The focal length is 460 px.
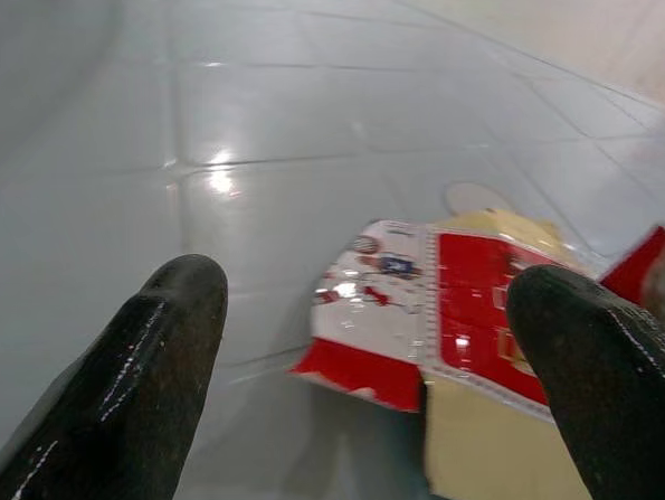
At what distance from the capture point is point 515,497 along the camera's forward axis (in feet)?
0.410

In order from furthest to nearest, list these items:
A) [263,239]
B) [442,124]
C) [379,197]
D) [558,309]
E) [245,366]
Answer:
1. [442,124]
2. [379,197]
3. [263,239]
4. [245,366]
5. [558,309]

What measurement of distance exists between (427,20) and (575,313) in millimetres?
479

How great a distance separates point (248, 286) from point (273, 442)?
5.8 cm

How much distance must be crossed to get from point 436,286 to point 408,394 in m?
0.052

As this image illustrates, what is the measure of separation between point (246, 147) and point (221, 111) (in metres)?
0.035

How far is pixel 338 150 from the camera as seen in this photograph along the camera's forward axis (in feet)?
0.829

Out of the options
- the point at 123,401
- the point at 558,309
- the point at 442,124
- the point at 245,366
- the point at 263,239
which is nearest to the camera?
the point at 123,401

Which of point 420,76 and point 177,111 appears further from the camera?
point 420,76

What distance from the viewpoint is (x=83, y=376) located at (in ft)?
0.214

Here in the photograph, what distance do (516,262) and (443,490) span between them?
0.334 feet

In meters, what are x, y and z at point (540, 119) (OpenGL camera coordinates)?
(0.169, 0.107, -0.365)

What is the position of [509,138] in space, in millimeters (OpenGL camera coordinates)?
(127, 81, -323)

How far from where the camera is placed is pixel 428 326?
6.20 inches

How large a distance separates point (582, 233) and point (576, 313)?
204 mm

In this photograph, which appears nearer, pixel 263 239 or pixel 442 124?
pixel 263 239

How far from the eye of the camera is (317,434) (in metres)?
0.136

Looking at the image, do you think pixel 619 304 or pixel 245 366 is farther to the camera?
pixel 245 366

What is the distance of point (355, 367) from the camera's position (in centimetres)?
13.9

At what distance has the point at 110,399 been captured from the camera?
6.3cm

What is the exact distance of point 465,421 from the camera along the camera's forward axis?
134 mm

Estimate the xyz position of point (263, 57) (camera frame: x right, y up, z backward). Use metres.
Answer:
(-0.048, 0.134, -0.314)

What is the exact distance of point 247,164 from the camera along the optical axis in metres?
0.223
